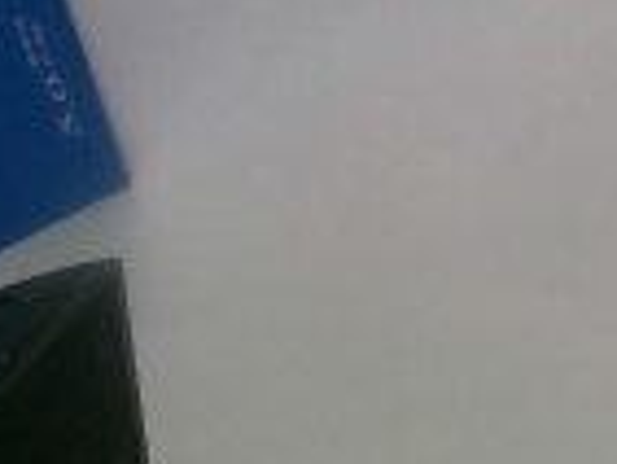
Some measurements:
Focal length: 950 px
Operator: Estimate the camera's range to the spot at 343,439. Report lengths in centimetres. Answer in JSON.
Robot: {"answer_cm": 31.1}
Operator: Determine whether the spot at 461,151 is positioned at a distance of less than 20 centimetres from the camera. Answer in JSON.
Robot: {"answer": false}
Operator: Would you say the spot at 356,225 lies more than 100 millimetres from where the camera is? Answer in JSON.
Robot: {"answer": true}
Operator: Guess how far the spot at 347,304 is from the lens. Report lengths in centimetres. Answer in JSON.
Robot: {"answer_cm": 30.0}
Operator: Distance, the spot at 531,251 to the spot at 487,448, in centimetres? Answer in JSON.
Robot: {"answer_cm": 6.7}
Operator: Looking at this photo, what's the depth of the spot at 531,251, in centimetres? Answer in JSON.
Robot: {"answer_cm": 28.7}
